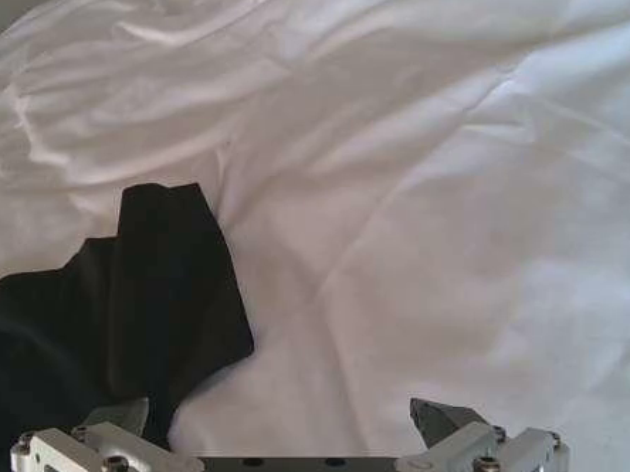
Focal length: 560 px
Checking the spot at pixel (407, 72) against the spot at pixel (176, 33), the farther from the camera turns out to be the spot at pixel (176, 33).
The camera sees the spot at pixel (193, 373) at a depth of 31 cm.
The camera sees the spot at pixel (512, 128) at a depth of 31 cm.
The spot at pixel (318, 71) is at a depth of 46 cm.
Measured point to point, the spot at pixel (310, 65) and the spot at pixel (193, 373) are 29 cm apart.
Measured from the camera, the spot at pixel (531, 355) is 24 cm away.
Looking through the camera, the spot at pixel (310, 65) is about 48 cm away.
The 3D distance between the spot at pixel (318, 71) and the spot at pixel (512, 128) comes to 20 cm.
